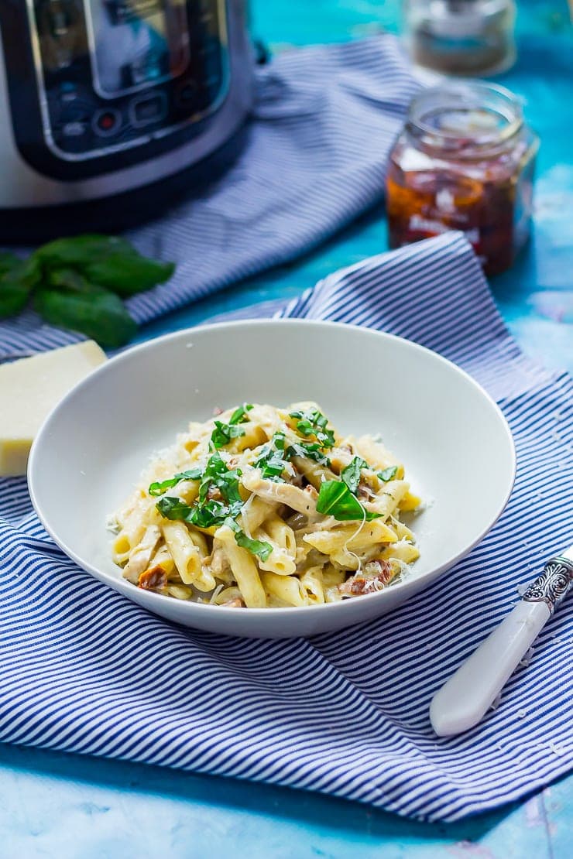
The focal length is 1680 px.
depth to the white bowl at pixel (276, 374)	82.2 cm
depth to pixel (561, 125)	105.9 cm
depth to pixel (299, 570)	71.0 cm
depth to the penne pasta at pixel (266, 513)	71.3 cm
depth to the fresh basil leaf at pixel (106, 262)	91.0 cm
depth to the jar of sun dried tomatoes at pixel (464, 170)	90.0 cm
